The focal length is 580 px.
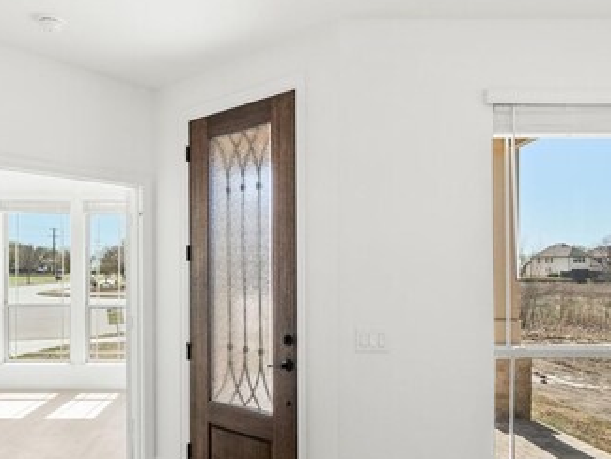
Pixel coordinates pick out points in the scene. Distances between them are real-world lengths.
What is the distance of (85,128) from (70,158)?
0.23 metres

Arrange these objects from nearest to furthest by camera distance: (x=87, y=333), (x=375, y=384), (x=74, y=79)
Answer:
1. (x=375, y=384)
2. (x=74, y=79)
3. (x=87, y=333)

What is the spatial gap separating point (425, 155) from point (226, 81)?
1.28 m

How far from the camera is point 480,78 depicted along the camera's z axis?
306 centimetres

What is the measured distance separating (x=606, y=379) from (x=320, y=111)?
6.77 feet

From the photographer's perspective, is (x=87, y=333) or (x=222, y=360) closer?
(x=222, y=360)

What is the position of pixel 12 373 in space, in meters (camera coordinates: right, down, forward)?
(-3.43, 1.68, 6.39)

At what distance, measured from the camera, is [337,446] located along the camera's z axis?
9.48 feet

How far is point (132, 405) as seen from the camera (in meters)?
3.87

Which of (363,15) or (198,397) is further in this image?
(198,397)

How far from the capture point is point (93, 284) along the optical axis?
666 centimetres

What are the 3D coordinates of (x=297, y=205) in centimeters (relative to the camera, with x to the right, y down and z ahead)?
(-5, -12, 311)

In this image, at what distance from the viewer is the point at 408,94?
3.02 m

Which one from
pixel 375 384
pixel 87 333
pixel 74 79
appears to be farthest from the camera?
pixel 87 333

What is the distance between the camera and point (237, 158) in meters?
3.46

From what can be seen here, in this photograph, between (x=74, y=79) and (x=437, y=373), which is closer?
(x=437, y=373)

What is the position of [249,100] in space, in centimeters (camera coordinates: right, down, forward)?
(-34, -73, 338)

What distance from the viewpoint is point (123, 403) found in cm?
587

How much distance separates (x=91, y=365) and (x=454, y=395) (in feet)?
16.0

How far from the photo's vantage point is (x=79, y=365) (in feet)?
21.3

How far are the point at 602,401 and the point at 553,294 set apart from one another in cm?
64

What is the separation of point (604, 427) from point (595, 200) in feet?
3.99

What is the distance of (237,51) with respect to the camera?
3358 mm
